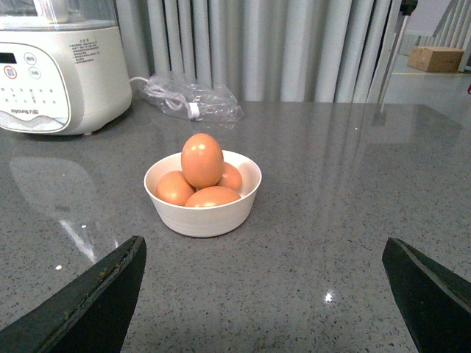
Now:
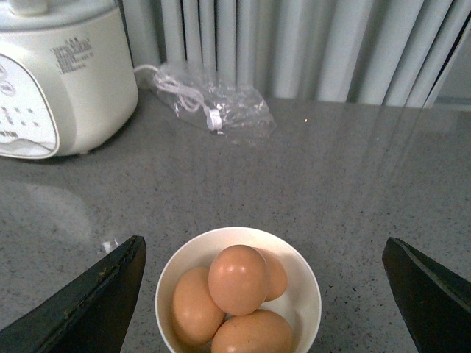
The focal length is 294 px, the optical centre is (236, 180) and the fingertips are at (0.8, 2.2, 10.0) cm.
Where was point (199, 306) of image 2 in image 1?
[175, 187]
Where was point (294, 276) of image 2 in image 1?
[247, 177]
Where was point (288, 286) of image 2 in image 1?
[242, 186]
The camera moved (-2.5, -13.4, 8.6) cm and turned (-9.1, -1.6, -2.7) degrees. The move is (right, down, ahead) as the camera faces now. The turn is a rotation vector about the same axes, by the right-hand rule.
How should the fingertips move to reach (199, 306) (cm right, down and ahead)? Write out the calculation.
In image 1: (175, 187)
Lens distortion: small
Without the rotation = (175, 187) rotated by (9.1, 1.6, 2.7) degrees = (184, 137)
Shift in y = 137 - 306 = -169 px
Pixels from centre = 137 - 180 = -43 px
Depth = (focal length × move down - pixels from centre × move ahead) / shift = (294 × (-13.4) - (-43) × 8.6) / (-169) = (-3939.6 - (-369.8)) / (-169) = -3569.8 / (-169) = 21.1 cm
Right of the camera = (x - centre x) × depth / focal length = (199 - 236) × 21.1 / 294 = -2.7 cm
Down from the camera = (y - centre y) × depth / focal length = (306 - 180) × 21.1 / 294 = 9.0 cm
From the fingertips = (right, down, depth) - fingertips = (-2.7, 9.0, 21.1) - (0.8, 2.2, 10.0) = (-3.5, 6.8, 11.1) cm
Would the fingertips close on that exact spot? no
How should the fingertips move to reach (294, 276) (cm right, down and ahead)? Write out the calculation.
In image 1: (247, 177)
Lens distortion: small
Without the rotation = (247, 177) rotated by (9.1, 1.6, 2.7) degrees = (257, 131)
Shift in y = 131 - 276 = -145 px
Pixels from centre = 131 - 180 = -49 px
Depth = (focal length × move down - pixels from centre × move ahead) / shift = (294 × (-13.4) - (-49) × 8.6) / (-145) = (-3939.6 - (-421.4)) / (-145) = -3518.2 / (-145) = 24.3 cm
Right of the camera ≈ 4.8 cm
Down from the camera ≈ 8.1 cm
From the fingertips = (right, down, depth) - fingertips = (4.8, 8.1, 24.3) - (0.8, 2.2, 10.0) = (4.0, 5.9, 14.3) cm
Would the fingertips close on that exact spot? no
